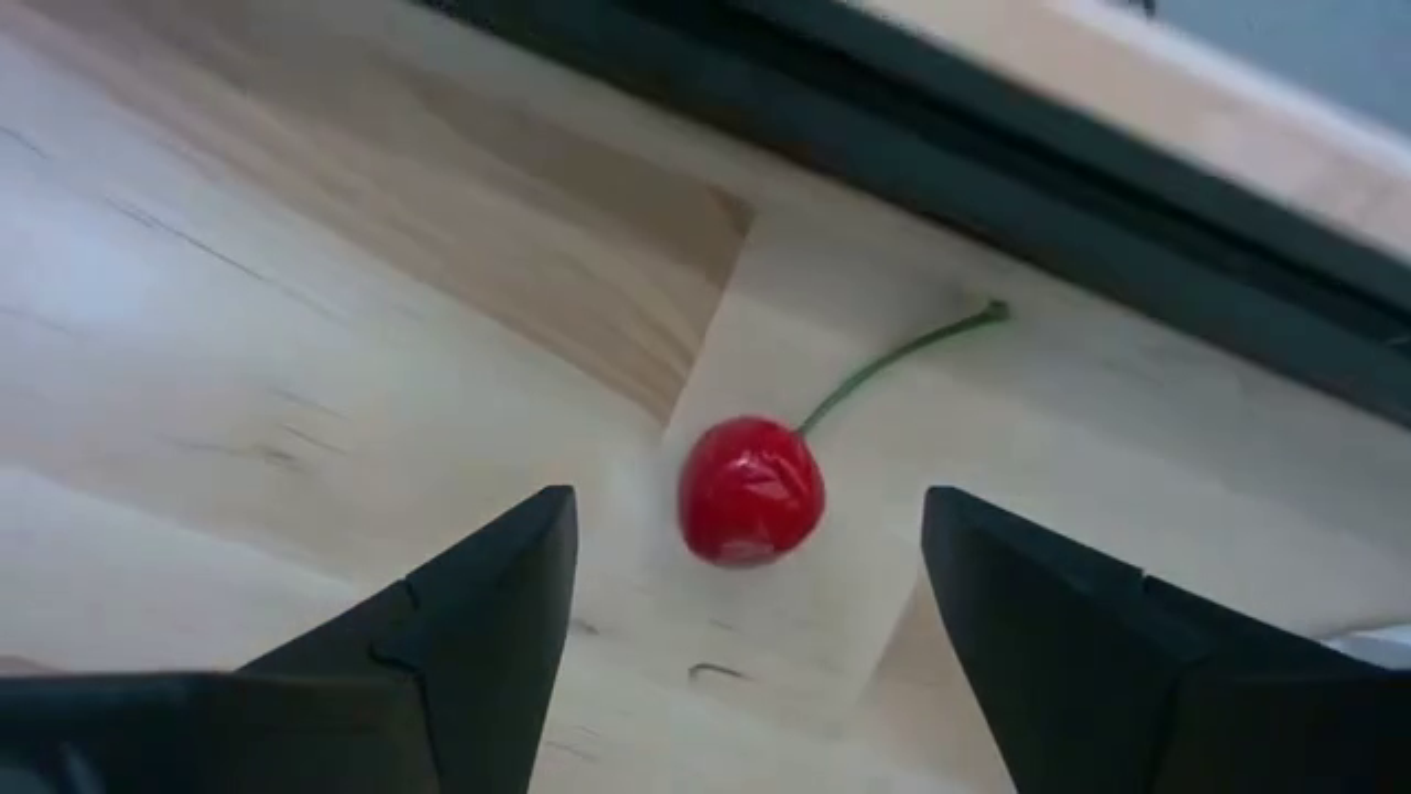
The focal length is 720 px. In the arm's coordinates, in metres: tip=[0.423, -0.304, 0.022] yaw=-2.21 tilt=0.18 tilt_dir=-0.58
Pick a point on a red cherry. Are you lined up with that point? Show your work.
Red cherry: at (752, 481)
Going straight down, the gripper lands at: (767, 503)
Gap right in the image ≈ -0.002 m
Gap up in the image ≈ 0.003 m
Image right, in the arm's axes = (cos(yaw), sin(yaw)) = (cos(-2.21), sin(-2.21)) = (-0.597, -0.803)
Image up, in the arm's axes = (-sin(yaw), cos(yaw)) = (0.803, -0.597)
Move = gap right · image right + gap up · image up = -0.002 · (-0.597, -0.803) + 0.003 · (0.803, -0.597) = (0.004, 0.000) m
Target = tip + move = (0.423, -0.304) + (0.004, 0.000) = (0.427, -0.304) m
Distance to move = √(0.004² + 0.000²) = 0.004 m
Lined up (within 0.02 m)? 0.004 < 0.02, so yes
